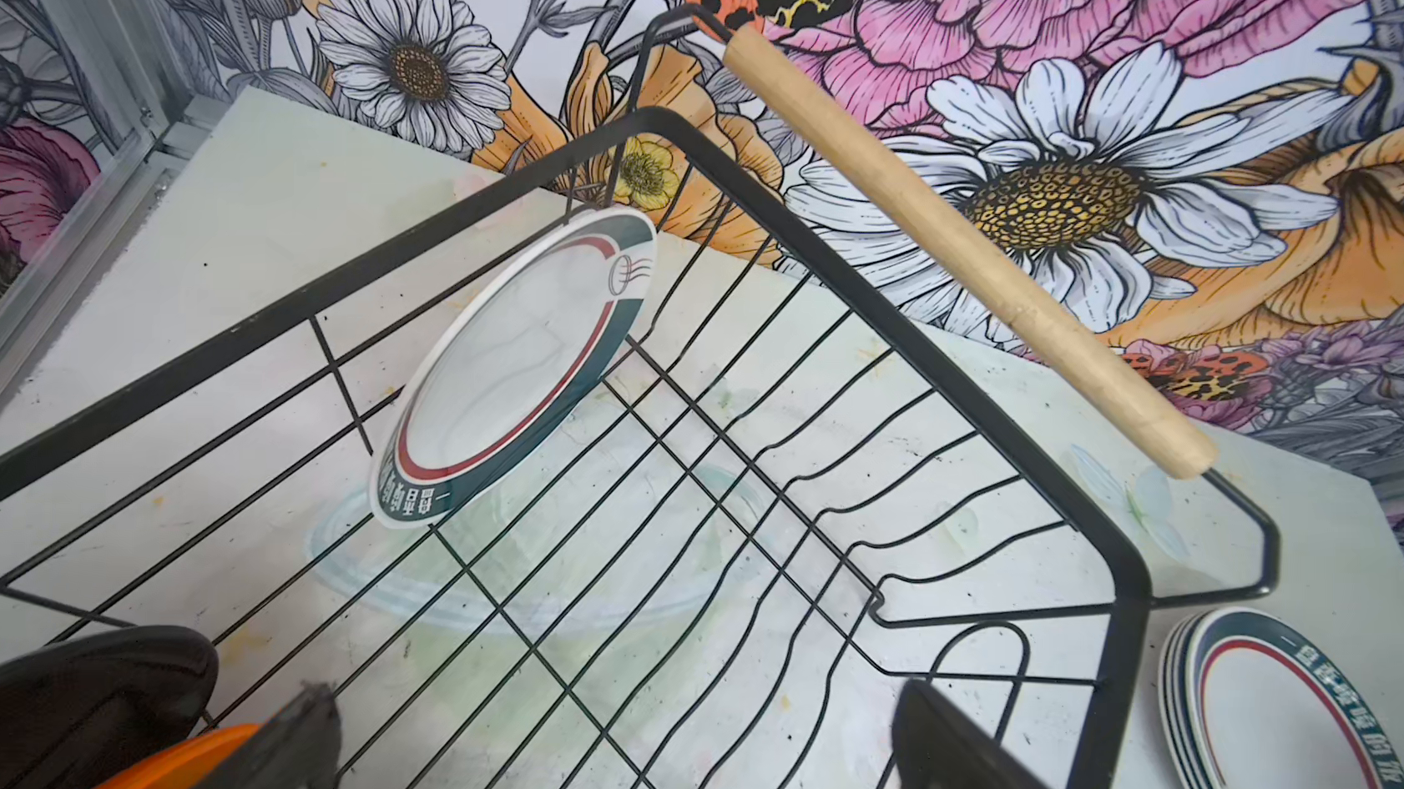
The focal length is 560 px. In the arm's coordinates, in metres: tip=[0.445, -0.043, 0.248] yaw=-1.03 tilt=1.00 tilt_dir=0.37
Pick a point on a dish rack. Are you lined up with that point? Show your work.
Dish rack: at (548, 786)
Spot straight below the gripper: (503, 733)
Error right in the picture ≈ 0.024 m
Error up in the picture ≈ -0.022 m
Picture right, in the arm's axes = (cos(yaw), sin(yaw)) = (cos(-1.03), sin(-1.03)) = (0.515, -0.857)
Picture up, in the arm's axes = (-sin(yaw), cos(yaw)) = (0.857, 0.515)
Move = error right × picture right + error up × picture up = 0.024 × (0.515, -0.857) + (-0.022) × (0.857, 0.515) = (-0.006, -0.032) m
New position = tip + move = (0.445, -0.043) + (-0.006, -0.032) = (0.439, -0.075) m
Length of the move = √((-0.006)² + (-0.032)²) = 0.033 m
Lined up (within 0.02 m)? 0.033 ≥ 0.02, so no
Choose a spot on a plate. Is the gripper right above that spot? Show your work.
Plate: at (576, 272)
Spot straight below the gripper: (503, 733)
Error right in the picture ≈ 0.006 m
Error up in the picture ≈ 0.170 m
Picture right, in the arm's axes = (cos(yaw), sin(yaw)) = (cos(-1.03), sin(-1.03)) = (0.515, -0.857)
Picture up, in the arm's axes = (-sin(yaw), cos(yaw)) = (0.857, 0.515)
Move = error right × picture right + error up × picture up = 0.006 × (0.515, -0.857) + 0.170 × (0.857, 0.515) = (0.149, 0.082) m
New position = tip + move = (0.445, -0.043) + (0.149, 0.082) = (0.594, 0.039) m
Length of the move = √(0.149² + 0.082²) = 0.170 m
Lined up (within 0.02 m)? 0.170 ≥ 0.02, so no
